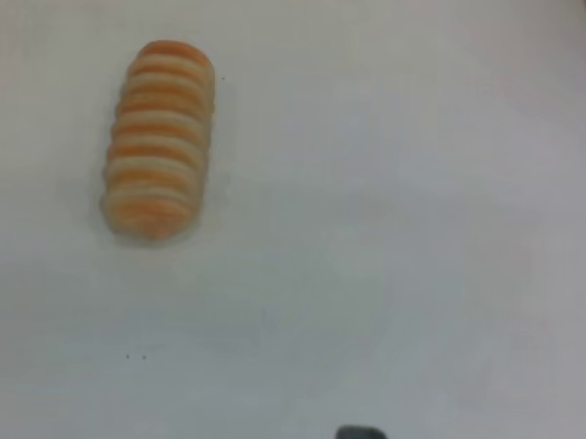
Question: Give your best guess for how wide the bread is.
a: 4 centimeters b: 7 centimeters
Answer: b

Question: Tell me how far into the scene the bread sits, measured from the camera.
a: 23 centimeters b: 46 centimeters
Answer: b

